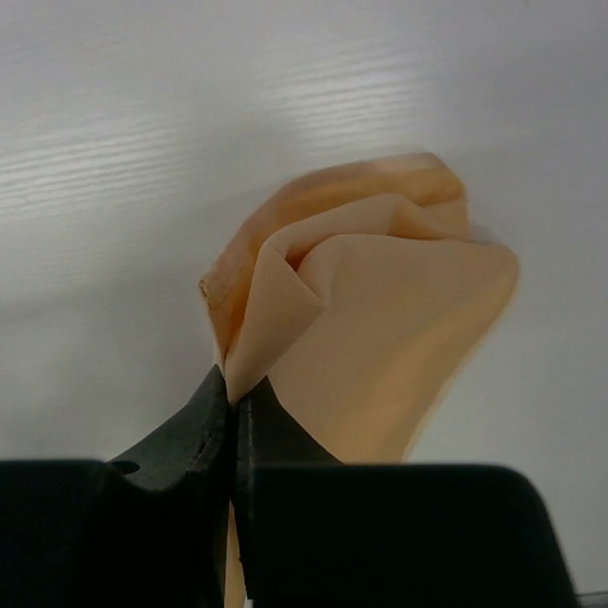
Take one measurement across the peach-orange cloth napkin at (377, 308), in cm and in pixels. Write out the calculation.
Actual size: about 15.3 cm
Edge pixels: (245, 220), (459, 363)
Apparent size = sqrt((459 - 245)^2 + (363 - 220)^2) = 257 px
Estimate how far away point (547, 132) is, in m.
0.27
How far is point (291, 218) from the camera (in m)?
0.28
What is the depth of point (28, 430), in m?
0.33
